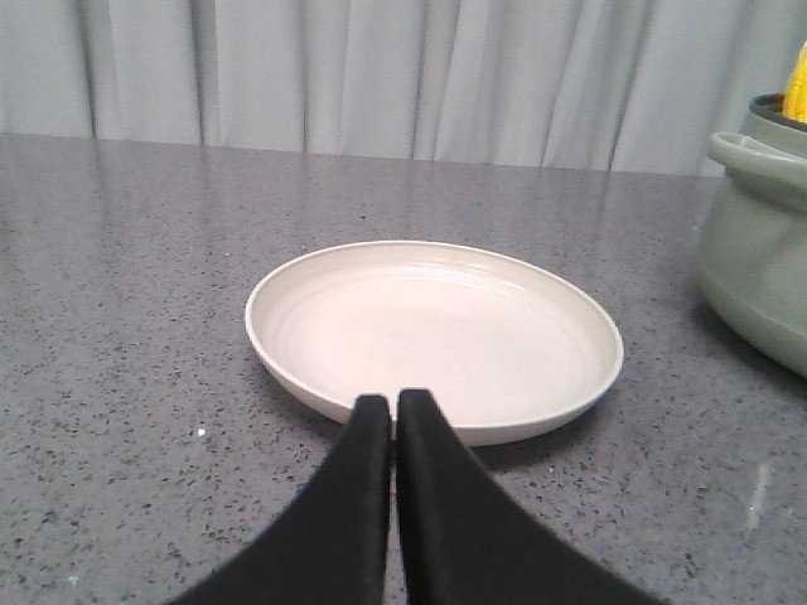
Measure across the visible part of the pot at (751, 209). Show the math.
Actual size ≈ 14.0 cm
Opposite edges: (751, 101), (751, 343)
Apparent size = 343 − 101 = 242 px
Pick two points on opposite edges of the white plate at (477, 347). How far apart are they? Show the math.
Actual size ≈ 18.5 cm
Opposite edges: (246, 306), (617, 372)
Apparent size = √((617 − 246)² + (372 − 306)²) = 377 px
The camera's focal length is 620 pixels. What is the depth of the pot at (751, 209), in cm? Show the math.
Depth = focal length × actual size / apparent size = 620 × 14.0 / 242 = 35.9 cm
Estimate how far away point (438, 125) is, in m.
0.738
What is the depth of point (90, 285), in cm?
40.0
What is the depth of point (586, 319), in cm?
35.3
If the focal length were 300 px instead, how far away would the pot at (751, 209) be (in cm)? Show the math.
Depth = focal length × actual size / apparent size = 300 × 14.0 / 242 = 17.4 cm
